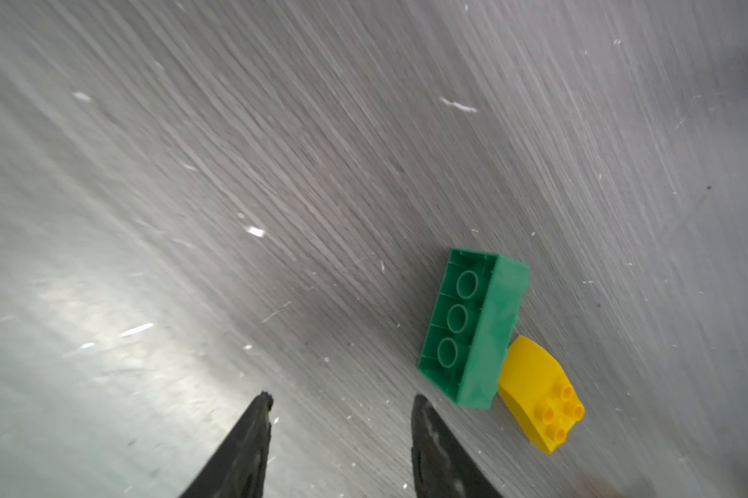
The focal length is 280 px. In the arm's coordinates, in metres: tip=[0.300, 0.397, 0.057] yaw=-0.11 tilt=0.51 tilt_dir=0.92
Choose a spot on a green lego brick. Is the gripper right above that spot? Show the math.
Green lego brick: at (485, 282)
Spot straight below the gripper: (325, 361)
Gap right in the image ≈ 0.071 m
Gap up in the image ≈ 0.035 m
Image right, in the arm's axes = (cos(yaw), sin(yaw)) = (cos(-0.11), sin(-0.11)) = (0.994, -0.110)
Image up, in the arm's axes = (-sin(yaw), cos(yaw)) = (0.110, 0.994)
Move = gap right × image right + gap up × image up = 0.071 × (0.994, -0.110) + 0.035 × (0.110, 0.994) = (0.074, 0.027) m
Goal = tip + move = (0.300, 0.397) + (0.074, 0.027) = (0.374, 0.424) m
Length of the move = √(0.074² + 0.027²) = 0.079 m
Lined up (within 0.02 m)? 0.079 ≥ 0.02, so no
